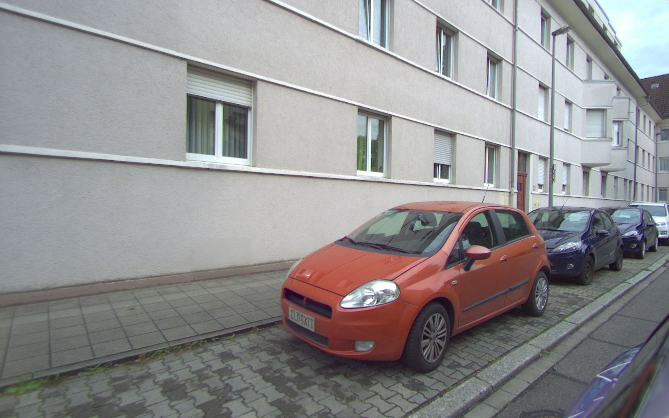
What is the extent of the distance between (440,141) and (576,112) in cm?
1236

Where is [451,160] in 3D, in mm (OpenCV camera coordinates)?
(3714, -1319, 10569)

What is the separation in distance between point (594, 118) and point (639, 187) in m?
16.7

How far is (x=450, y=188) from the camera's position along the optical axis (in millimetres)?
10259

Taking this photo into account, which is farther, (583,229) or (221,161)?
(583,229)

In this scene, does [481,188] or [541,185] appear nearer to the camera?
[481,188]

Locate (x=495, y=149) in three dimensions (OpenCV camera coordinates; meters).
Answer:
(6.21, -2.02, 12.99)

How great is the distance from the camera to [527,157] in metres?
14.3

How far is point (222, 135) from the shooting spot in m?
6.37

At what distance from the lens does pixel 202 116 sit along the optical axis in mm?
6170

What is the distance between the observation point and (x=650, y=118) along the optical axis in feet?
104

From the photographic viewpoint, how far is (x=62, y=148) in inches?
173

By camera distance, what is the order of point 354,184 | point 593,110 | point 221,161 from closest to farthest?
point 221,161 → point 354,184 → point 593,110

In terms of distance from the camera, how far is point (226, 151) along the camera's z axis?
6.43 meters

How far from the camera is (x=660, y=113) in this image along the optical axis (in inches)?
1307

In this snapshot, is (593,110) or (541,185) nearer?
(541,185)

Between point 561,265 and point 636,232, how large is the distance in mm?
6061

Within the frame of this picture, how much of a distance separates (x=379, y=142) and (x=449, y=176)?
2972mm

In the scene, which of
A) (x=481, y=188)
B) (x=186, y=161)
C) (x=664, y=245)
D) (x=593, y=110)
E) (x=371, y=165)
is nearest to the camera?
(x=186, y=161)

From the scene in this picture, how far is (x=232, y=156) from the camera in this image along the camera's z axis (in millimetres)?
6505

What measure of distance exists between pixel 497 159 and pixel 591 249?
259 inches

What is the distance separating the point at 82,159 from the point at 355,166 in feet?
16.3

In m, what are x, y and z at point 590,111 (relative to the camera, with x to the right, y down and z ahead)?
(14.07, -4.88, 18.67)
